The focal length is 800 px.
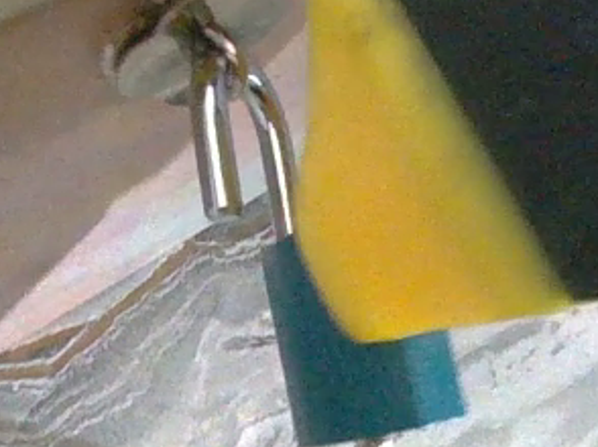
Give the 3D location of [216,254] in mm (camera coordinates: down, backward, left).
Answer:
(6, -143, 14)

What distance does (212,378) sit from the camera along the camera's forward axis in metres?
0.132

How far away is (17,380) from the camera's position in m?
0.130

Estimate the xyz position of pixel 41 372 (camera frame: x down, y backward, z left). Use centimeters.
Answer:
(2.4, -13.1, 4.1)

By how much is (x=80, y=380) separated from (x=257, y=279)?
3.3 centimetres

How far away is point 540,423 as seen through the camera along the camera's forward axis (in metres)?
0.131

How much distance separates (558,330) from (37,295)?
0.087m

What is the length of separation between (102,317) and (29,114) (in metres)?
0.063

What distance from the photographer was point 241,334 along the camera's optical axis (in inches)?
5.35

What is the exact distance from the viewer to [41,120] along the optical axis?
0.267 ft

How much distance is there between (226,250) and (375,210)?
0.083 metres

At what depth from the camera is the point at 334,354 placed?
0.082m

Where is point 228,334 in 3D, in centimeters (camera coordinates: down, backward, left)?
(1.9, -13.6, 1.2)

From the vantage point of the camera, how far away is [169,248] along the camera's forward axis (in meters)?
0.141

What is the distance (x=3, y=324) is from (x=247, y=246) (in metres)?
0.043

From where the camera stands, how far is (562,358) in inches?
5.41

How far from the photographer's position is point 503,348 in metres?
0.138

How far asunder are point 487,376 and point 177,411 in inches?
2.04
